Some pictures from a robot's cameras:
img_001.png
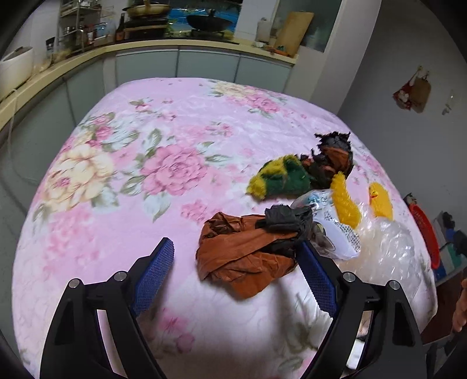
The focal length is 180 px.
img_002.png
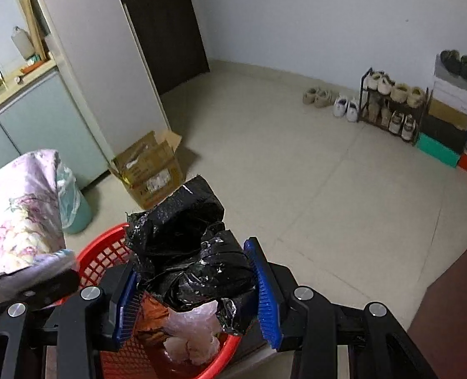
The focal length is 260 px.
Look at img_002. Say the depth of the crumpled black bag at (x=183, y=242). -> 10 cm.
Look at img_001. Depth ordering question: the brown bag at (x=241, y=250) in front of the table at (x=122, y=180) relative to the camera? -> Yes.
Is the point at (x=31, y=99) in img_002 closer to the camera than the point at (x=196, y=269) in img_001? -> No.
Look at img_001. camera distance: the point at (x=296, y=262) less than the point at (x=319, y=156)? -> Yes.
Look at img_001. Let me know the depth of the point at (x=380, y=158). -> 161 cm.
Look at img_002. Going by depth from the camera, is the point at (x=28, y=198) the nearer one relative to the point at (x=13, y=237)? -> No.
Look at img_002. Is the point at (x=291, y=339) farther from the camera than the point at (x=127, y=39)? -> No.
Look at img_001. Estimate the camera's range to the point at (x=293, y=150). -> 27 cm.
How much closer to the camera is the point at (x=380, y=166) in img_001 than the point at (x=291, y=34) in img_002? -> 124 cm.
